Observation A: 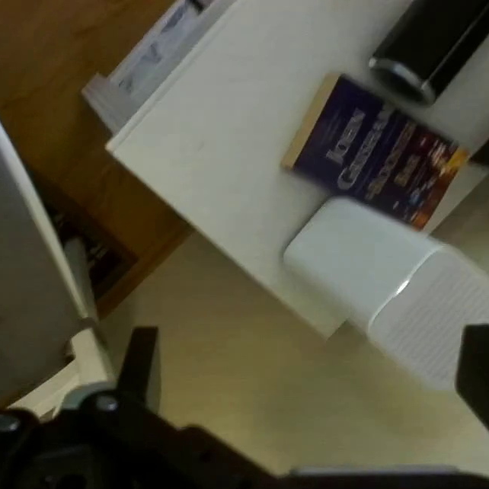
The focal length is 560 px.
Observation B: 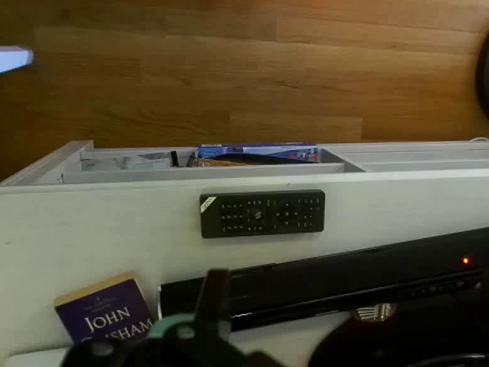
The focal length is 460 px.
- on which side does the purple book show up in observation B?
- Left.
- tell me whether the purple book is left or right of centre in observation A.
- Right.
